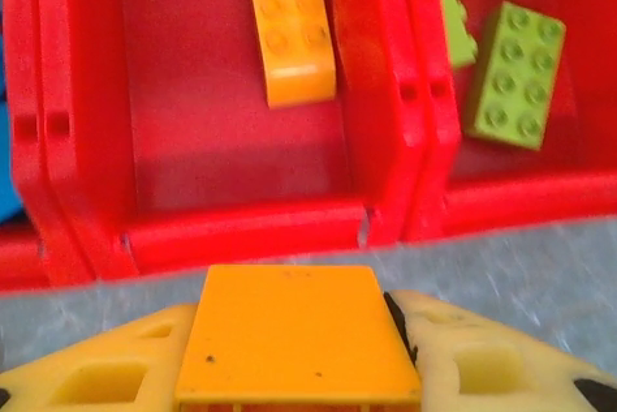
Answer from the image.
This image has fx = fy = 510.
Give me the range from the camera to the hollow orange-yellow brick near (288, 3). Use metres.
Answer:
Somewhere near 0.229m.
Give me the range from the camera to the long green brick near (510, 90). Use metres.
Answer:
Somewhere near 0.232m.
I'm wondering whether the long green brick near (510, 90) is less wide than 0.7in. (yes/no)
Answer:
no
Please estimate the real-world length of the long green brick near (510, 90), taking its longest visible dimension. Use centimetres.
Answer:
6.2cm, roughly.
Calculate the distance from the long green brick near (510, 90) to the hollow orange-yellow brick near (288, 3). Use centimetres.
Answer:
That's roughly 10.8cm.
